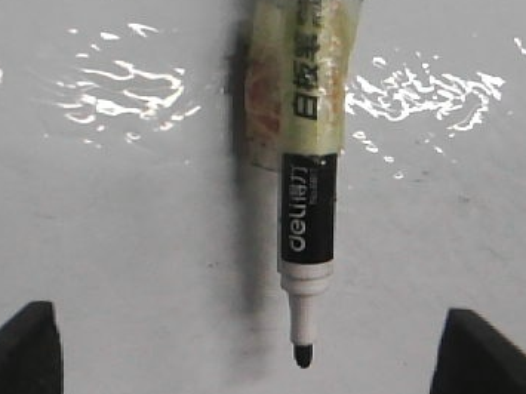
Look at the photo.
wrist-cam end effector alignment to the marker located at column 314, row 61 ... Right: 17 millimetres, up: 28 millimetres
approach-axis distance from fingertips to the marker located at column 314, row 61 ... 81 millimetres
